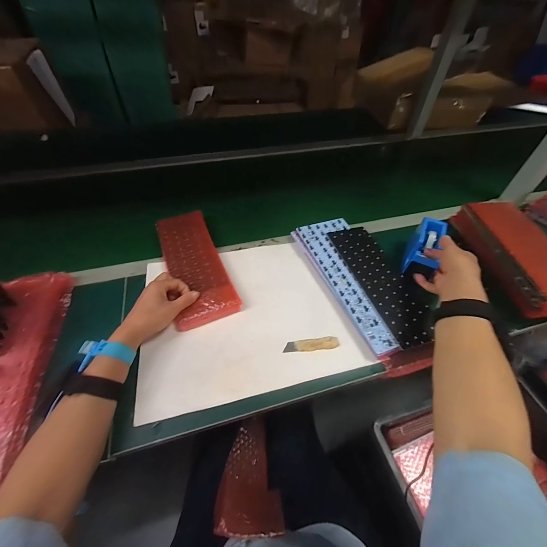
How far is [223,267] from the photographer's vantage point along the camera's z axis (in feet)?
1.68

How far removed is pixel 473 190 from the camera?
83.6 centimetres

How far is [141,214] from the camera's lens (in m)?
0.89

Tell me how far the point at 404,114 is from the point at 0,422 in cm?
133.8

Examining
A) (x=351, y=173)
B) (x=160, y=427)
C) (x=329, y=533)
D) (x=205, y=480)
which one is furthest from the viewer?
(x=351, y=173)

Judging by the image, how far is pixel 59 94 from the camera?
50.44 inches

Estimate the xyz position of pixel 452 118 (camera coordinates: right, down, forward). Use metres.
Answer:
(0.701, -0.605, 1.015)

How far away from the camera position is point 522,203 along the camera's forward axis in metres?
0.70

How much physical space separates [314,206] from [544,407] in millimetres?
803

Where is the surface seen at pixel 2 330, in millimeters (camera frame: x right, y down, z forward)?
(-409, 86, 392)

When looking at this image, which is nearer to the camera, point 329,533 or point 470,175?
point 329,533

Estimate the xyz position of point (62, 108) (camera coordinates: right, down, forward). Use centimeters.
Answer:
(-104.5, -81.6, 128.5)

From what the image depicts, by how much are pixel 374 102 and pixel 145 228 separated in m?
1.11

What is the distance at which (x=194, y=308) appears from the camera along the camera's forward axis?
44.4 centimetres

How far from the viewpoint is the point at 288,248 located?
1.859ft

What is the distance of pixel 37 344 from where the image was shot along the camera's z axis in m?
0.40

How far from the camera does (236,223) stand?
0.73 metres

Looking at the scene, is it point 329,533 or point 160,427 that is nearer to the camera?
point 160,427

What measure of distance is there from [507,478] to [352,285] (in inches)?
12.33

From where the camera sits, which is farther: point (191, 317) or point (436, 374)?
point (191, 317)

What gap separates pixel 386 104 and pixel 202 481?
1.43 metres

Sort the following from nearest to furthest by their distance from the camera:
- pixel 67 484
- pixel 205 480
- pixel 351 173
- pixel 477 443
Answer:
pixel 477 443 → pixel 67 484 → pixel 205 480 → pixel 351 173

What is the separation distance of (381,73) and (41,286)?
4.596 ft
